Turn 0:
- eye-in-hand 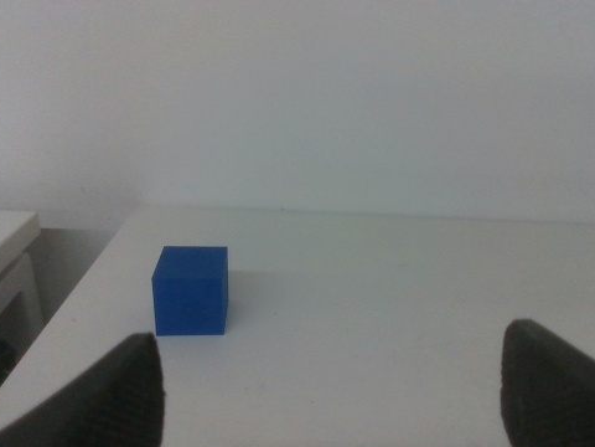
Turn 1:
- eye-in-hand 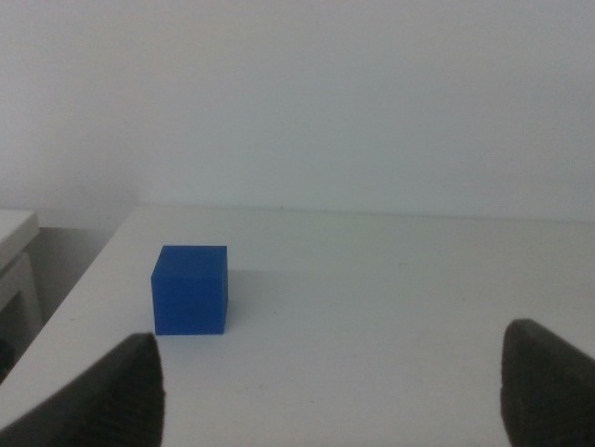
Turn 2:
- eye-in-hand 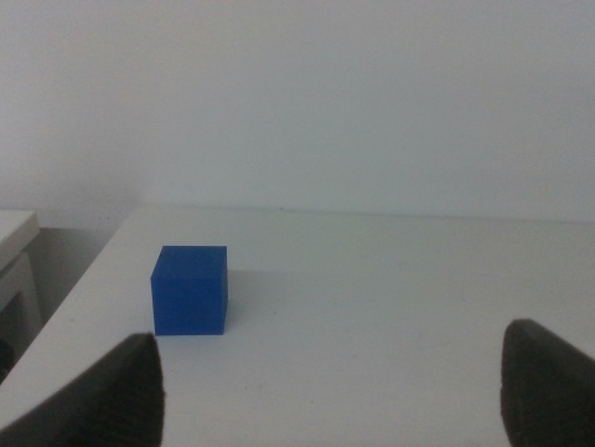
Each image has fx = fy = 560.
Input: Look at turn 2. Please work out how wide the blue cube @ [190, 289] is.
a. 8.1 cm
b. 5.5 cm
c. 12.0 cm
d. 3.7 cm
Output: b
